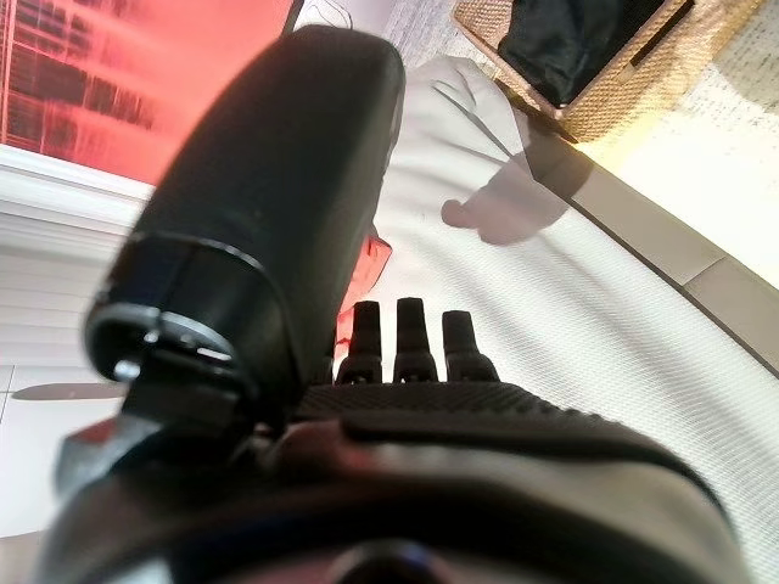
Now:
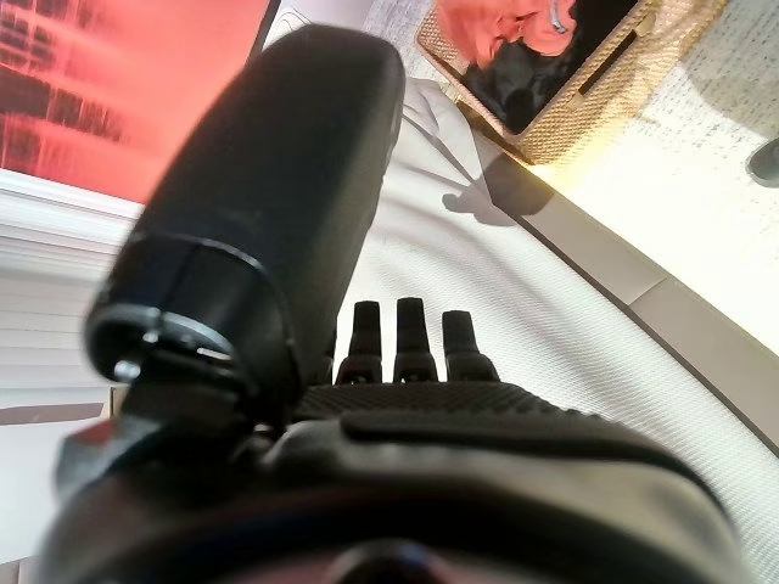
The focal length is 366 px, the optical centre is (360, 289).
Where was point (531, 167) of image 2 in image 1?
[575, 144]
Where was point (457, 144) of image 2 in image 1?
[495, 120]
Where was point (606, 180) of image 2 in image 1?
[654, 161]
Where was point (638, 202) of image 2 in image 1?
[688, 184]
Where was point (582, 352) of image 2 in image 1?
[634, 331]
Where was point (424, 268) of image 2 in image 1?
[463, 243]
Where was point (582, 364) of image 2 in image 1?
[634, 344]
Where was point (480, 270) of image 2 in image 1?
[523, 246]
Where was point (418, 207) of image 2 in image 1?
[453, 182]
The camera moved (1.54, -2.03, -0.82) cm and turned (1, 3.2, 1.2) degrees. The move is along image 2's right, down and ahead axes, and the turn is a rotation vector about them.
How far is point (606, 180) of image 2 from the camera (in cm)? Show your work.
Same point in image 1: (654, 161)
Lens distortion: small
Without the rotation = (654, 161) rotated by (-1, -3.2, -1.2) degrees = (618, 168)
Parallax in x = 618 − 606 = 12 px
Pixels from centre = 618 − 360 = 258 px
Depth = (focal length × move right − pixels from centre × move ahead) / parallax = (366 × 1.54 − 258 × (-0.82)) / 12 = (563.64 − (-211.56)) / 12 = 775.2 / 12 = 64.6 cm
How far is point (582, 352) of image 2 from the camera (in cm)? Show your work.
Same point in image 1: (634, 331)
Lens distortion: small
Without the rotation = (634, 331) rotated by (-1, -3.2, -1.2) degrees = (605, 330)
Parallax in x = 605 − 582 = 23 px
Pixels from centre = 605 − 360 = 245 px
Depth = (focal length × move right − pixels from centre × move ahead) / parallax = (366 × 1.54 − 245 × (-0.82)) / 23 = (563.64 − (-200.9)) / 23 = 764.54 / 23 = 33.2 cm
